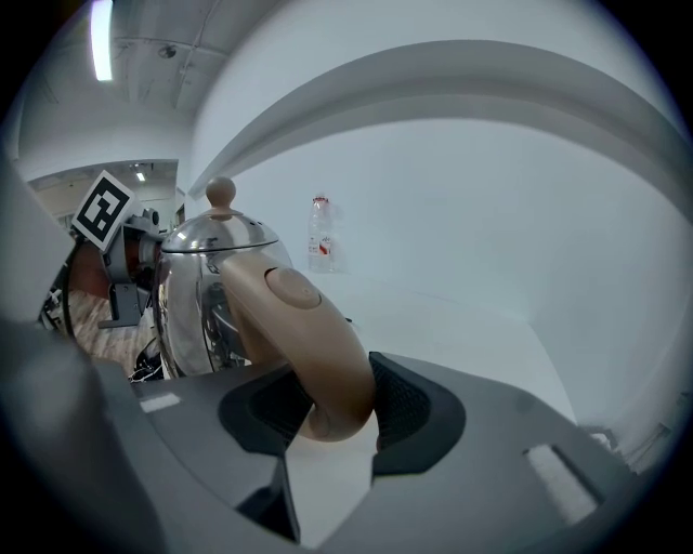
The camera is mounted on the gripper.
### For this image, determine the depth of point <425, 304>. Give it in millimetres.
approximately 430 mm

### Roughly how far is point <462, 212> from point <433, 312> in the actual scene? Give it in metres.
approximately 0.282 m

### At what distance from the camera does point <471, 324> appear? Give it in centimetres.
approximately 33.5 cm

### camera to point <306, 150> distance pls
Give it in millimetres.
approximately 609 mm

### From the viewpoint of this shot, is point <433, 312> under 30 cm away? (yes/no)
no

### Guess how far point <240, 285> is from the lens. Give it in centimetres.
approximately 8.1 cm

